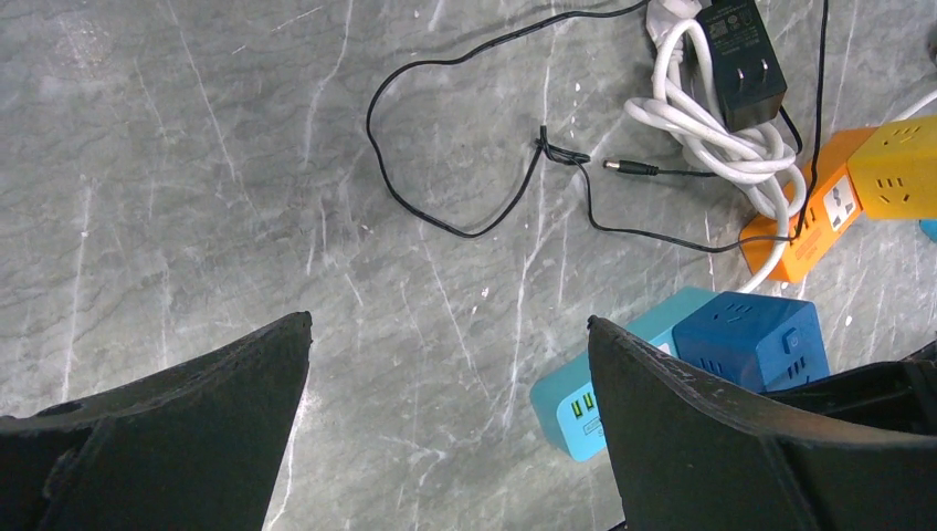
The plug located at (746, 66) sits on which side of the fingers, left or right?
=> right
How far in the gripper's pointing direction does the plug located at (746, 66) lie beyond the fingertips in metres? Number only.
=> 0.200
